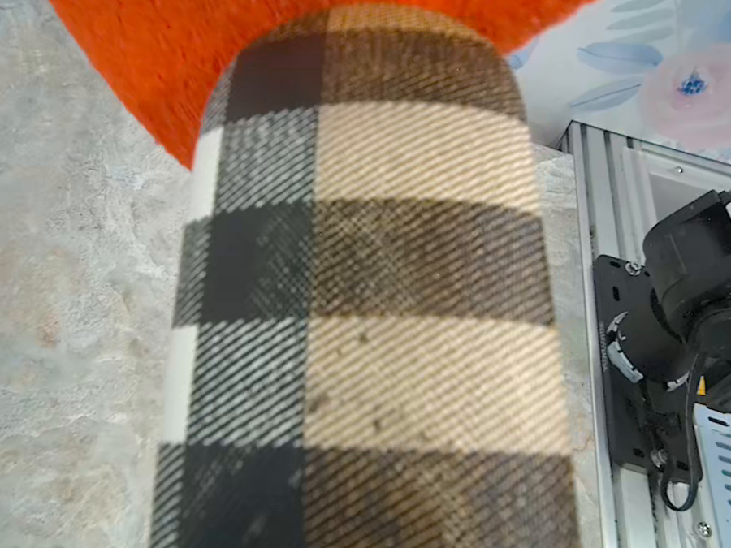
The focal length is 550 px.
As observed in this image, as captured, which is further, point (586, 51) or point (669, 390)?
point (586, 51)

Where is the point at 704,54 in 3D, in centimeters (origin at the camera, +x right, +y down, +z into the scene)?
(36.8, -22.4, 59.0)

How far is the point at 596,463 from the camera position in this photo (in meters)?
0.43

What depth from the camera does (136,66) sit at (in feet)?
0.35

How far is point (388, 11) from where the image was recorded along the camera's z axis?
0.09 m

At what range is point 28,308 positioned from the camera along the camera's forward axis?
40.8cm

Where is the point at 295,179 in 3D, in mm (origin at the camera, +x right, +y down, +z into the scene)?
(-11, -13, 82)

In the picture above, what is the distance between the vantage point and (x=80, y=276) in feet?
1.42

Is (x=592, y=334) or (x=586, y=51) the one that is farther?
(x=586, y=51)

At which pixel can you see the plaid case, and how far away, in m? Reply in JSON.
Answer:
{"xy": [369, 355], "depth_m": 0.072}

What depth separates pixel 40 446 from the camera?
356 mm

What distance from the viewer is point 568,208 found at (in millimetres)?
590

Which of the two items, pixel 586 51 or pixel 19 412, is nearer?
pixel 19 412

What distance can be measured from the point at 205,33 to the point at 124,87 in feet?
0.08

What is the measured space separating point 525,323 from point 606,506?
400 mm

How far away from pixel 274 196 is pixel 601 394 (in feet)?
1.48

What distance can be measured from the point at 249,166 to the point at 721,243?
15.63 inches

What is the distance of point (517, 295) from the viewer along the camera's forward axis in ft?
0.25
